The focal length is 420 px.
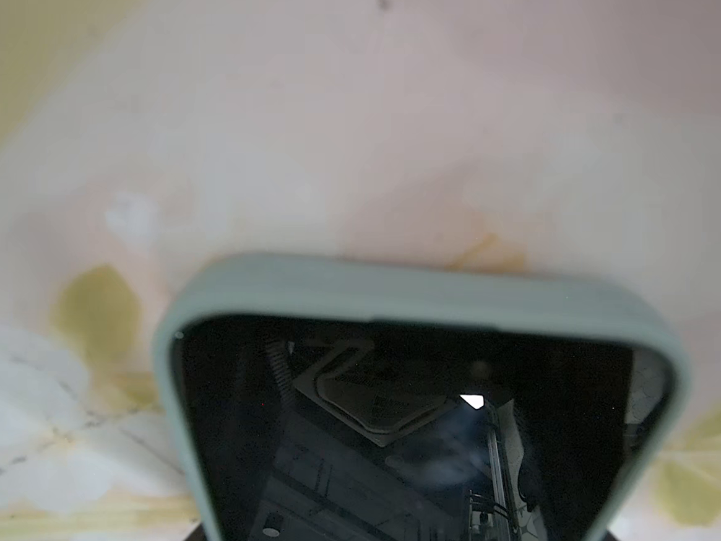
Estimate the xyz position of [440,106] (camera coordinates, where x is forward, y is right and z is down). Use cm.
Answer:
(4.9, 0.9, -1.8)

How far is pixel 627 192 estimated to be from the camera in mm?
52

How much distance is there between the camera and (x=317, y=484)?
0.076m

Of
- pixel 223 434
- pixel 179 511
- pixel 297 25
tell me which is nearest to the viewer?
pixel 297 25

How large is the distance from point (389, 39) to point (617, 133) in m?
0.029

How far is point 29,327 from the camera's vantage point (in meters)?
0.069

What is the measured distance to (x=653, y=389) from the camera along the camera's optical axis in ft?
0.170

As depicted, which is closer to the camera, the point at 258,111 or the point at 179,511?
the point at 258,111

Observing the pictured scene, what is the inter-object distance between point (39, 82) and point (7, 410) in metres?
0.059

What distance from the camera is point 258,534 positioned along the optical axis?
8.3cm

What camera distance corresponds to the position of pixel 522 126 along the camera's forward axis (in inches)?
1.93

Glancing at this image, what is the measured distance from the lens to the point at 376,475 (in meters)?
0.074

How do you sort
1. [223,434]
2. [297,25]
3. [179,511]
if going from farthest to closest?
1. [179,511]
2. [223,434]
3. [297,25]

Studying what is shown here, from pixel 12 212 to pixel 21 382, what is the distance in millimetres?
32

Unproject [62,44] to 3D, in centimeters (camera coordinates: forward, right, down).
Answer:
(4.9, -3.1, -2.2)

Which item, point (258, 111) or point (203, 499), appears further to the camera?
point (203, 499)

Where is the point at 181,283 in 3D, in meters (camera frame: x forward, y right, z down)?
(0.063, -0.026, 0.002)

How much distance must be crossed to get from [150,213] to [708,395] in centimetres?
9.5

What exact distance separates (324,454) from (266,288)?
3.5 cm

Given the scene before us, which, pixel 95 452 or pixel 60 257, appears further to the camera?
pixel 95 452

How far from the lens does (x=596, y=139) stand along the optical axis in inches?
1.94

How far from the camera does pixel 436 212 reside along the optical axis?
55 mm

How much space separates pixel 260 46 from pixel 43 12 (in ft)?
0.072
